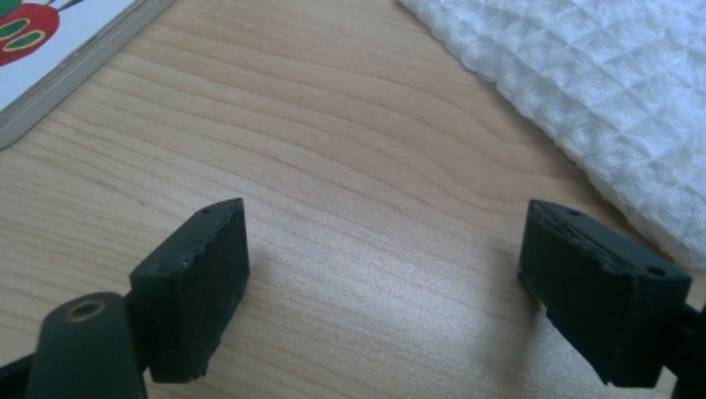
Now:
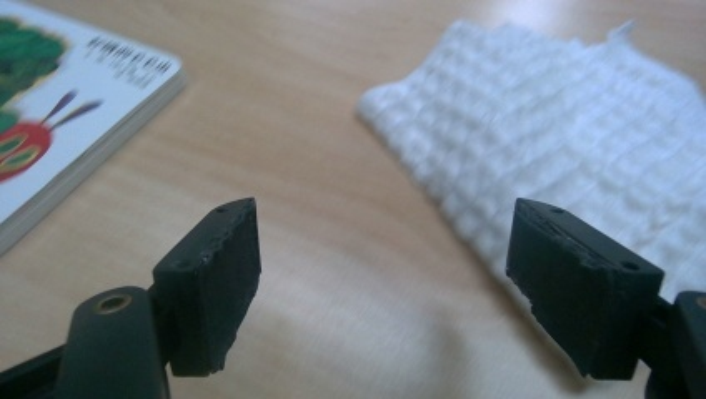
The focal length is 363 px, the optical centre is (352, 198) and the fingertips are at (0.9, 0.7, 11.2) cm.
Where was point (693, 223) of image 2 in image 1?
out of view
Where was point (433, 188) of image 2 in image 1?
[486, 72]
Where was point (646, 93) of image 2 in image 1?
out of view
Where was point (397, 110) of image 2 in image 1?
out of view
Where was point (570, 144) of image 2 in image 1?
[653, 14]
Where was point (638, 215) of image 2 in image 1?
out of view
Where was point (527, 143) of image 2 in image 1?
[603, 8]
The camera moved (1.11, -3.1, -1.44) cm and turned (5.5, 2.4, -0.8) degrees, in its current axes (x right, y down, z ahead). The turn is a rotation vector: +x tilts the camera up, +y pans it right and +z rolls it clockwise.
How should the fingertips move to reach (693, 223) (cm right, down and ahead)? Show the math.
In image 1: out of view, so can't triangulate
Estimated depth ≈ 14.4 cm
Right of the camera ≈ 13.7 cm
Down from the camera ≈ 1.0 cm
From the fingertips = (right, down, depth) - fingertips = (13.7, 1.0, 14.4) - (0.9, 0.7, 11.2) = (12.8, 0.3, 3.2) cm
Is that point where the fingertips would close? no
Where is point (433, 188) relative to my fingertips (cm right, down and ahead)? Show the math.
In image 1: (486, 72)
Lens distortion: small
Without the rotation = (486, 72) rotated by (-5.5, -2.4, 0.8) degrees = (467, 113)
Disparity in y = 113 - 188 = -75 px
Pixels from centre = 113 - 198 = -85 px
Depth = (focal length * move down - pixels from centre * move ahead) / disparity = (363 * (-3.1) - (-85) * (-1.44)) / (-75) = (-1125.3 - 122.4) / (-75) = -1247.7 / (-75) = 16.6 cm
Right of the camera = (x - centre x) * depth / focal length = (433 - 352) * 16.6 / 363 = 3.7 cm
Down from the camera = (y - centre y) * depth / focal length = (188 - 198) * 16.6 / 363 = -0.5 cm
From the fingertips = (right, down, depth) - fingertips = (3.7, -0.5, 16.6) - (0.9, 0.7, 11.2) = (2.8, -1.2, 5.4) cm
Is that point where the fingertips would close? no
